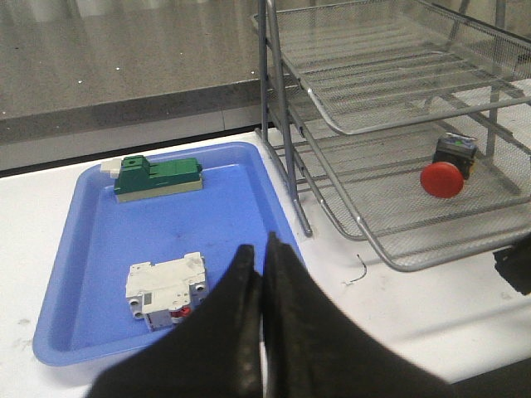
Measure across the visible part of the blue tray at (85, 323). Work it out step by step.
Physical size ≈ 25.8 cm
Opposite edges: (51, 272), (285, 218)
Size in pixels = √((285 − 51)² + (272 − 218)²) = 240 px
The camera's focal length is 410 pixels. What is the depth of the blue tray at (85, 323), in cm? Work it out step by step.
Distance from the camera = focal length × physical size ÷ size in pixels = 410 × 25.8 ÷ 240 = 44.1 cm
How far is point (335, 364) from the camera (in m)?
0.063
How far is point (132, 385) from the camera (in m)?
0.056
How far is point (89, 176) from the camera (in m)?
0.582
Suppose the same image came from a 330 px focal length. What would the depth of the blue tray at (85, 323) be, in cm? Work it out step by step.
Distance from the camera = focal length × physical size ÷ size in pixels = 330 × 25.8 ÷ 240 = 35.5 cm
